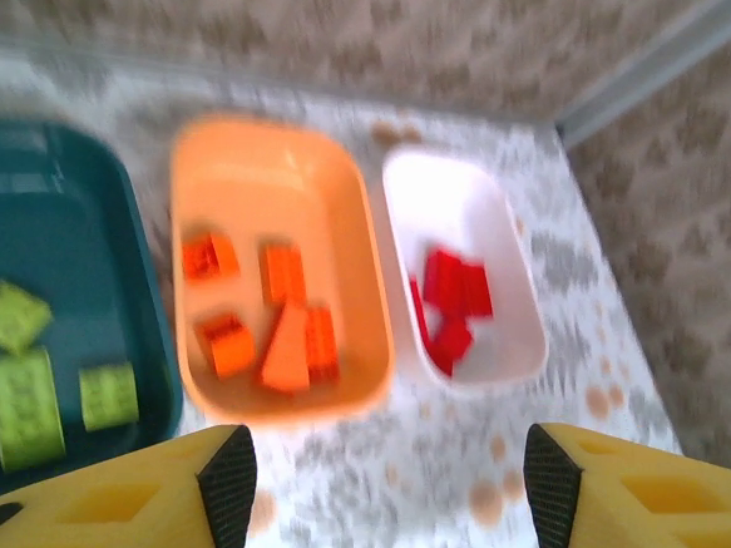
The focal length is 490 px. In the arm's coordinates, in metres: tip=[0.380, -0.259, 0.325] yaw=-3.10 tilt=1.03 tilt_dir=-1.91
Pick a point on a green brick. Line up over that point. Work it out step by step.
Green brick: pixel (109, 404)
Spot straight below the gripper: (155, 495)
Gap right in the picture ≈ -0.040 m
Gap up in the picture ≈ 0.054 m
Picture right, in the arm's axes = (cos(yaw), sin(yaw)) = (cos(-3.10), sin(-3.10)) = (-0.999, -0.042)
Picture up, in the arm's axes = (-sin(yaw), cos(yaw)) = (0.042, -0.999)
Move = gap right × picture right + gap up × picture up = -0.040 × (-0.999, -0.042) + 0.054 × (0.042, -0.999) = (0.042, -0.052) m
New position = tip + move = (0.380, -0.259) + (0.042, -0.052) = (0.422, -0.311) m
Length of the move = √(0.042² + (-0.052)²) = 0.067 m
Already lined up (within 0.02 m)? 0.067 ≥ 0.02, so no
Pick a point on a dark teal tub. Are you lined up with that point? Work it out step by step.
Dark teal tub: pixel (59, 232)
Spot straight below the gripper: (155, 495)
Gap right in the picture ≈ -0.098 m
Gap up in the picture ≈ 0.174 m
Picture right, in the arm's axes = (cos(yaw), sin(yaw)) = (cos(-3.10), sin(-3.10)) = (-0.999, -0.042)
Picture up, in the arm's axes = (-sin(yaw), cos(yaw)) = (0.042, -0.999)
Move = gap right × picture right + gap up × picture up = -0.098 × (-0.999, -0.042) + 0.174 × (0.042, -0.999) = (0.105, -0.170) m
New position = tip + move = (0.380, -0.259) + (0.105, -0.170) = (0.485, -0.429) m
Length of the move = √(0.105² + (-0.170)²) = 0.200 m
Lined up (within 0.02 m)? 0.200 ≥ 0.02, so no
